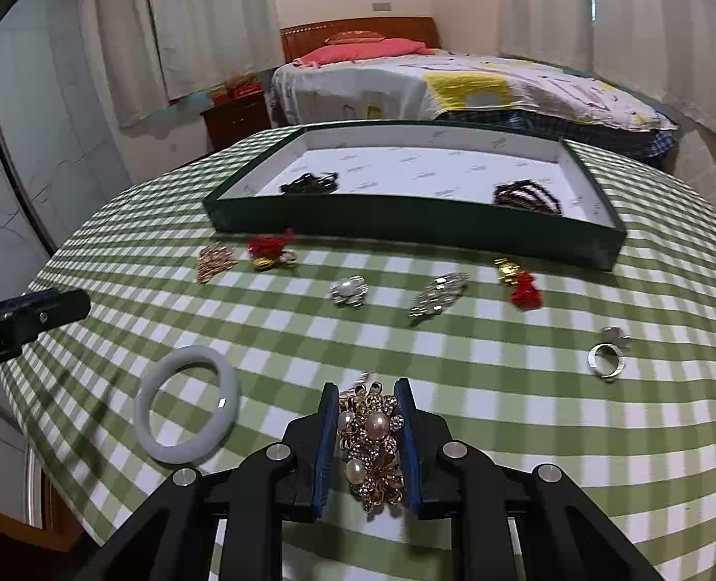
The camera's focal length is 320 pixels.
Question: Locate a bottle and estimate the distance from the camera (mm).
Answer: Not found

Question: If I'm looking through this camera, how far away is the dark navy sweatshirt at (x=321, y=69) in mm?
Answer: Not in frame

Question: Do you have the tray in sight?
Answer: Yes

Question: Say whether the point at (x=446, y=241) is located less than 310 millimetres from the camera that shot this.
Answer: Yes

Question: how far apart the pearl brooch at (x=371, y=452) and the point at (x=608, y=178)
Use mm.
Answer: 401

